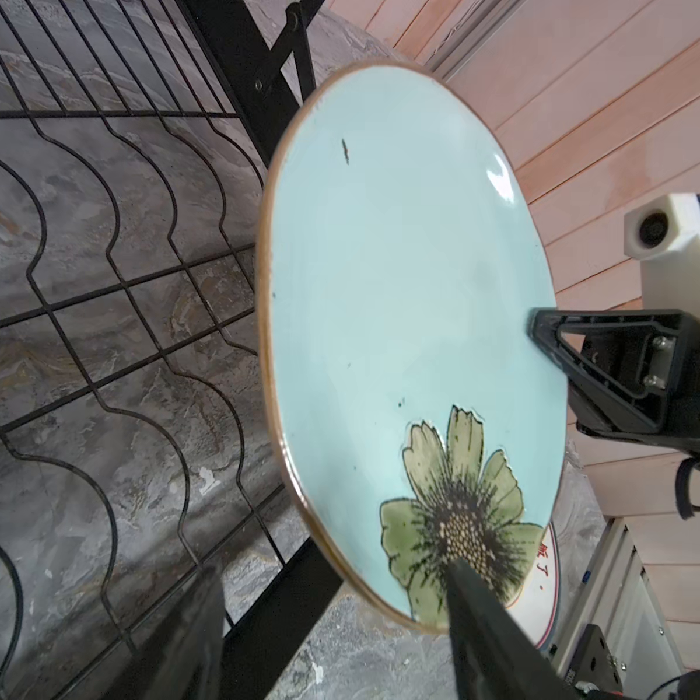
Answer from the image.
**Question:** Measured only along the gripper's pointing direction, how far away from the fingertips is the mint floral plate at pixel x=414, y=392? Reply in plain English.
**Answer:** In the gripper's forward direction, the gap from the tips to the mint floral plate at pixel x=414, y=392 measures 6.8 centimetres.

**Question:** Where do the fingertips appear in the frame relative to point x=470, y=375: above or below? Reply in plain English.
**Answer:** The fingertips appear below point x=470, y=375 in the frame.

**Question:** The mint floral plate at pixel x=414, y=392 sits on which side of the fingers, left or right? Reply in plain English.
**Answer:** Relative to my fingers, the mint floral plate at pixel x=414, y=392 is on my right.

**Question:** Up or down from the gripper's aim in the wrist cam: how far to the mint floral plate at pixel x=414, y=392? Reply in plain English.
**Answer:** Viewed through the wrist-mounted camera, the mint floral plate at pixel x=414, y=392 is displaced vertically from the gripper's boresight by 1.0 centimetres up.

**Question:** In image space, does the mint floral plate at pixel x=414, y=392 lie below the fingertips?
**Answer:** No.

